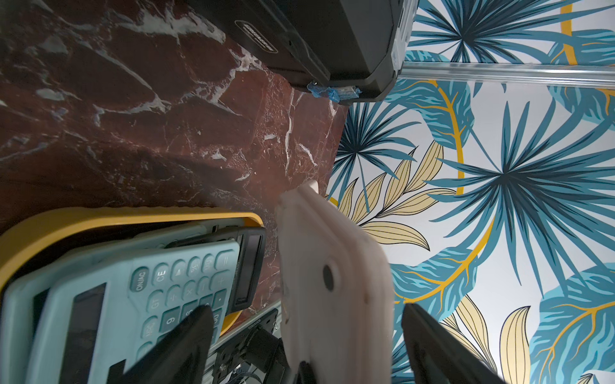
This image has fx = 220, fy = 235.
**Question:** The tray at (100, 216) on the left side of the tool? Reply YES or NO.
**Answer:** YES

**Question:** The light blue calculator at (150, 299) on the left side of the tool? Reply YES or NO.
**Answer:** YES

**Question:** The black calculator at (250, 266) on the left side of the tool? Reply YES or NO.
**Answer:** YES

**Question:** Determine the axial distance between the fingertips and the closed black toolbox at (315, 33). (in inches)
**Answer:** About 7.0 in, forward only.

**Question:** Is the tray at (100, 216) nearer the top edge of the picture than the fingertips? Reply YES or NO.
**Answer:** YES.

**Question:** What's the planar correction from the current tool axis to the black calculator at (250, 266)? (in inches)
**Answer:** The in-plane displacement from the gripper axis to the black calculator at (250, 266) amounts to 3.2 in to the left and 5.6 in down.

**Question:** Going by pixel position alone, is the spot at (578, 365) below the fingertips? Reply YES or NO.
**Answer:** YES.

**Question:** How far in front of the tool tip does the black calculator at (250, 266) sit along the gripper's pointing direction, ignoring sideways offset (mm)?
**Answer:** Approximately 170 mm.

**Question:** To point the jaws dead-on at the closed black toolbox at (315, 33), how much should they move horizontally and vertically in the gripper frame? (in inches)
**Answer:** It's 0.3 in to the right and 4.7 in up in the gripper's frame.

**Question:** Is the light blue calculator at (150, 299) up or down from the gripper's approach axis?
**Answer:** It's down in the gripper's frame.

